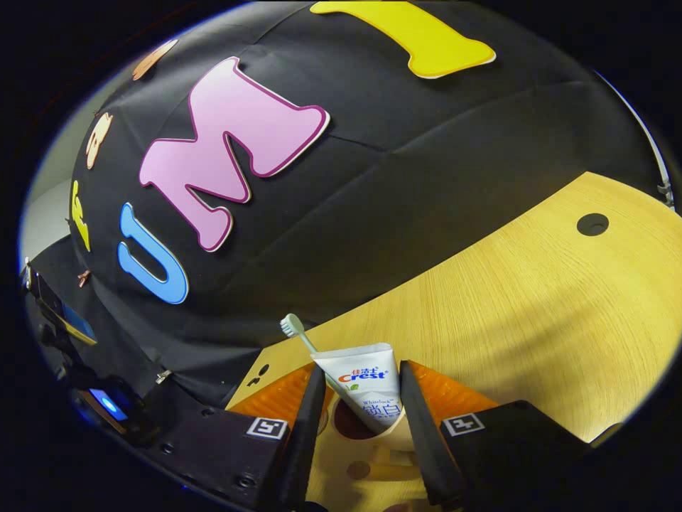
| the point at (x=348, y=308) range from camera | 0.468 m |
| the point at (x=251, y=331) z-depth | 0.605 m |
| camera proximity the point at (x=199, y=358) vs the point at (x=342, y=163) | The point at (x=342, y=163) |
| farther-by the point at (x=167, y=258) vs the point at (x=548, y=249) | 0.274 m |
| d(the point at (x=199, y=358), the point at (x=257, y=152)) | 0.728 m |
| distance camera to the point at (x=257, y=152) | 0.306 m |
